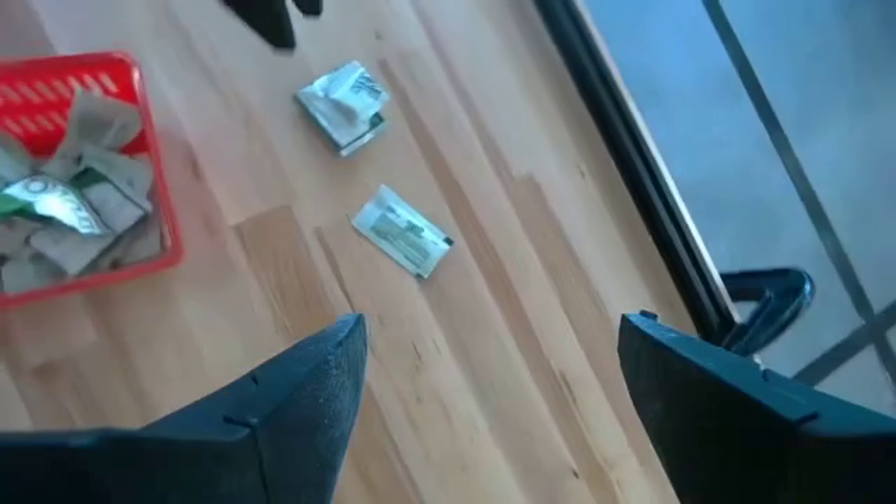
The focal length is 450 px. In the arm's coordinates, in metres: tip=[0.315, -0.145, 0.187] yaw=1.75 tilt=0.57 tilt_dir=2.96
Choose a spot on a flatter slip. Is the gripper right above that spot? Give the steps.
Flatter slip: pixel (402, 233)
Where the gripper would land: (404, 332)
Offset right in the image ≈ -0.003 m
Offset up in the image ≈ 0.067 m
Image right, in the arm's axes = (cos(yaw), sin(yaw)) = (cos(1.75), sin(1.75)) = (-0.178, 0.984)
Image up, in the arm's axes = (-sin(yaw), cos(yaw)) = (-0.984, -0.178)
Move = offset right × image right + offset up × image up = -0.003 × (-0.178, 0.984) + 0.067 × (-0.984, -0.178) = (-0.065, -0.015) m
Goal = tip + move = (0.315, -0.145) + (-0.065, -0.015) = (0.250, -0.160) m
Length of the move = √((-0.065)² + (-0.015)²) = 0.067 m
Lined up (within 0.02 m)? 0.067 ≥ 0.02, so no
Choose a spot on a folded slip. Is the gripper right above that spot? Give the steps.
Folded slip: pixel (343, 104)
Where the gripper would land: (404, 332)
Offset right in the image ≈ -0.046 m
Offset up in the image ≈ 0.152 m
Image right, in the arm's axes = (cos(yaw), sin(yaw)) = (cos(1.75), sin(1.75)) = (-0.178, 0.984)
Image up, in the arm's axes = (-sin(yaw), cos(yaw)) = (-0.984, -0.178)
Move = offset right × image right + offset up × image up = -0.046 × (-0.178, 0.984) + 0.152 × (-0.984, -0.178) = (-0.141, -0.072) m
Goal = tip + move = (0.315, -0.145) + (-0.141, -0.072) = (0.174, -0.217) m
Length of the move = √((-0.141)² + (-0.072)²) = 0.158 m
Lined up (within 0.02 m)? 0.158 ≥ 0.02, so no
